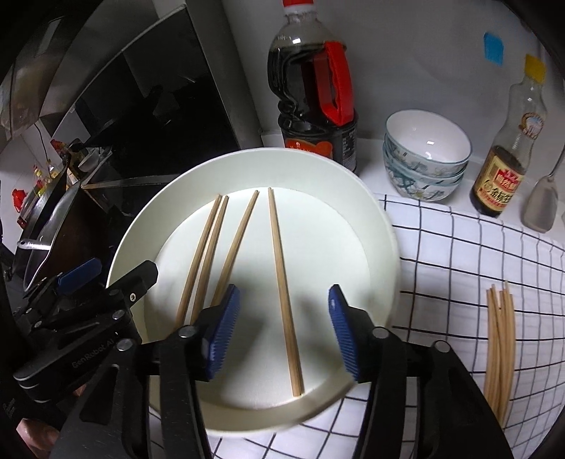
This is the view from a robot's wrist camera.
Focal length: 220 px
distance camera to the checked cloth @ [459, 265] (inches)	7.7
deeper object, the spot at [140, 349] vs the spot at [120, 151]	spot at [120, 151]
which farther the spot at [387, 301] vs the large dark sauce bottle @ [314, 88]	large dark sauce bottle @ [314, 88]
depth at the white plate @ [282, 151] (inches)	9.3
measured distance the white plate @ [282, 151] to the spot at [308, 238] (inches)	4.1
